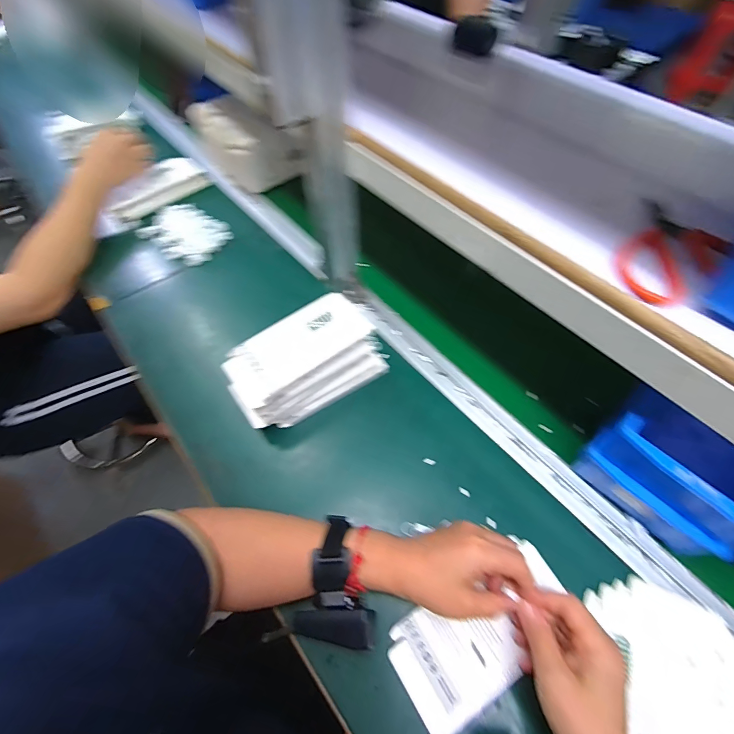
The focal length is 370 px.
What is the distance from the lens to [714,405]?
0.448 metres

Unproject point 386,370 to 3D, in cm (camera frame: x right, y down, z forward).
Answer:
(2.6, 0.4, 48.7)

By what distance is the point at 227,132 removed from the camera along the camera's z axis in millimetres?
626

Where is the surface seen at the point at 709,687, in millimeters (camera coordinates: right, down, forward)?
(288, 270, 310)

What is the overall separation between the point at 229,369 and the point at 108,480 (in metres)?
0.907

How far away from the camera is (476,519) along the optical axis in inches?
15.64

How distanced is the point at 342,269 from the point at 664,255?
358mm

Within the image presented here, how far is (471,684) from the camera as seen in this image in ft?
1.079

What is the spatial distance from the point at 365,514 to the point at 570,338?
42.0cm

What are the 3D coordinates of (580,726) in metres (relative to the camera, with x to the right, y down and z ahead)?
(0.153, 0.258, 0.264)

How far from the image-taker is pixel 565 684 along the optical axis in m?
0.278

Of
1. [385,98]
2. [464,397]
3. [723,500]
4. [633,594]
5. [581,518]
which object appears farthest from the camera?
[385,98]

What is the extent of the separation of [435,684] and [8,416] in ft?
2.689

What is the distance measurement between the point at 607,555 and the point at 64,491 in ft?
4.050

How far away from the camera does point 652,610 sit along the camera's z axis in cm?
34.4

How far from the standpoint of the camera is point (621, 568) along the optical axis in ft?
1.217

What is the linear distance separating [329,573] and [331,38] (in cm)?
46.6

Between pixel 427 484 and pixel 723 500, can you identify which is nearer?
pixel 723 500

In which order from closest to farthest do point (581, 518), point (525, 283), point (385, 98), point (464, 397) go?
point (581, 518) → point (464, 397) → point (385, 98) → point (525, 283)

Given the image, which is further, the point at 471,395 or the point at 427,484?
the point at 471,395

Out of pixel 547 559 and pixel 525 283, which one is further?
pixel 525 283

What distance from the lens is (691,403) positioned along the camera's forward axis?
47.0 centimetres

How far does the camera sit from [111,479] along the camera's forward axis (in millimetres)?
1048
